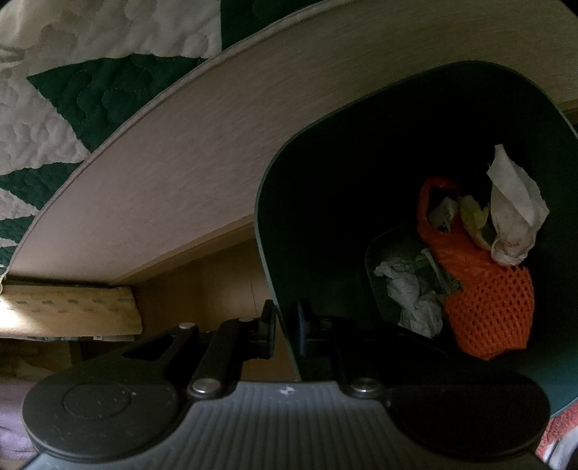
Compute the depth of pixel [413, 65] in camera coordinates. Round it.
16 cm
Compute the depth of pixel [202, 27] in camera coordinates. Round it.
9 cm
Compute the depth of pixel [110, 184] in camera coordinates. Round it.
23 cm
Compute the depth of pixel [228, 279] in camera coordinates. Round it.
56 cm
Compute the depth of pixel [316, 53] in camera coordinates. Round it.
15 cm
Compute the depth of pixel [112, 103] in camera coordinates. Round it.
12 cm
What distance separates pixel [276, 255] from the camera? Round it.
14 cm
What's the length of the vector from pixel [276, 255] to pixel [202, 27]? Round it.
12 cm
